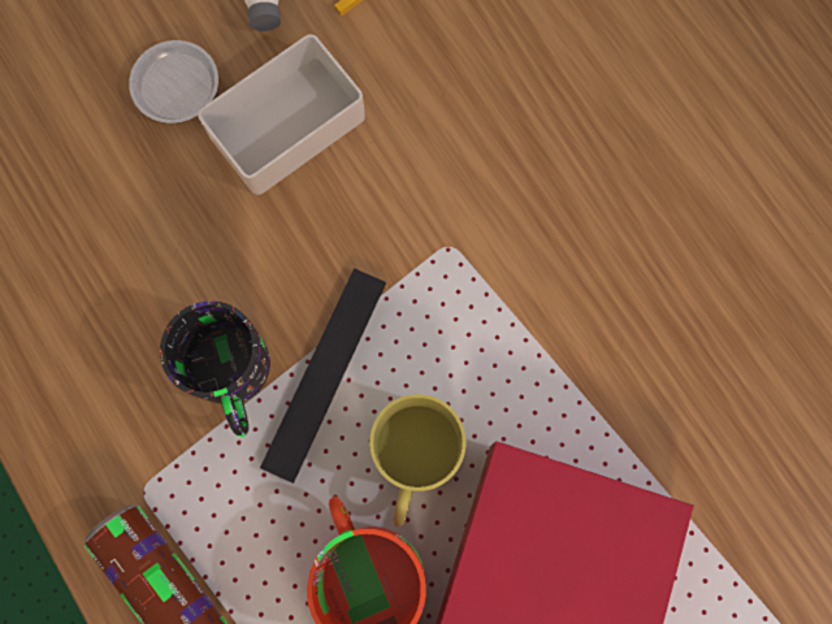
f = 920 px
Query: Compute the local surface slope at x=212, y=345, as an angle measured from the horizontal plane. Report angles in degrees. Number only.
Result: 0
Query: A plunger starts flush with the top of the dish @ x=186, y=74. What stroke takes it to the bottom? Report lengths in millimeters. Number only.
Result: 10
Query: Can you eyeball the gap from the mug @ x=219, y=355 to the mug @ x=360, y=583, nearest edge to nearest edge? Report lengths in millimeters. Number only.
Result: 89
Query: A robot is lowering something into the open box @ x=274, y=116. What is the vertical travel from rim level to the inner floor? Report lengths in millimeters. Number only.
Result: 43
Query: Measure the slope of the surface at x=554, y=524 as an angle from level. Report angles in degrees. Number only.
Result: 0
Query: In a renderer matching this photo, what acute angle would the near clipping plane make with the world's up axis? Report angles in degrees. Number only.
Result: 78
